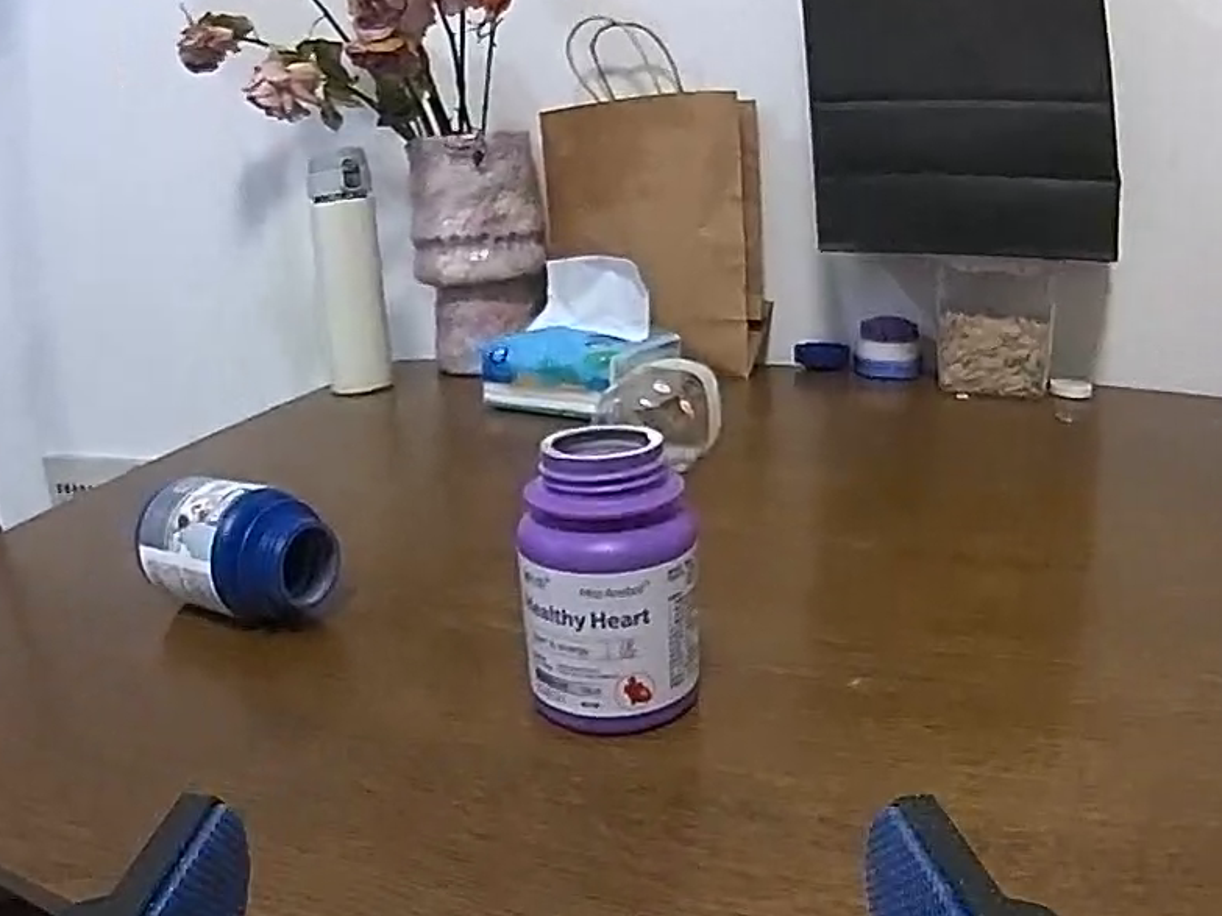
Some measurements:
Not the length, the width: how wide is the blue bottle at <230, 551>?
6.4 cm

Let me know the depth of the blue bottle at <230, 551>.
40.7 cm

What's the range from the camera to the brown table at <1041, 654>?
35.0 cm

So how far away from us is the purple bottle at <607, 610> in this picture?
31.1 cm

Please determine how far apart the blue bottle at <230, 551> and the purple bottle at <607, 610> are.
18.8 cm

